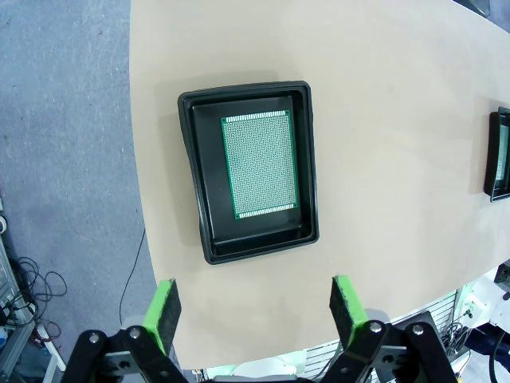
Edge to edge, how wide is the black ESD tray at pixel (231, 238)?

Probably around 132 mm.

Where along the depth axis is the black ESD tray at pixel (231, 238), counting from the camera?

It's about 345 mm away.

